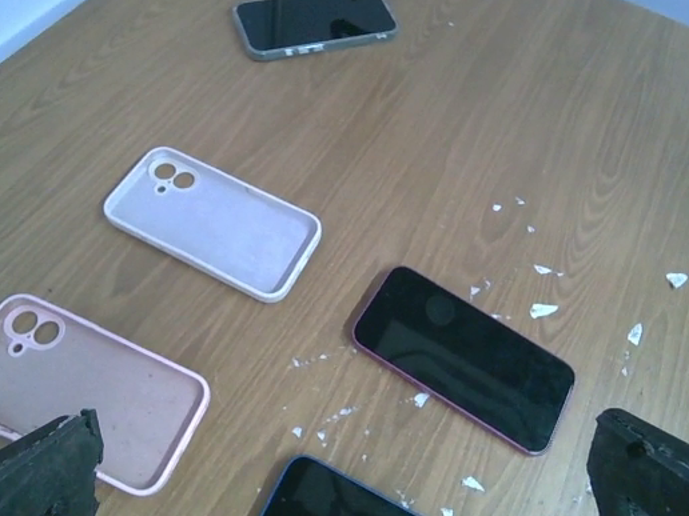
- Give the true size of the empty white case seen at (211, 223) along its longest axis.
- 15.5 centimetres.
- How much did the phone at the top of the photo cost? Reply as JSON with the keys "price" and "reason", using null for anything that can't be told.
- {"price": null, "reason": "The photo doesn't show what the phone cost."}
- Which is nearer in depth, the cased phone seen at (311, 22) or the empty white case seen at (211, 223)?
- The empty white case.
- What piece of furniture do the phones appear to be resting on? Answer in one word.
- Table
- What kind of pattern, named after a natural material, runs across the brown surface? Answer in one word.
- Woodgrain
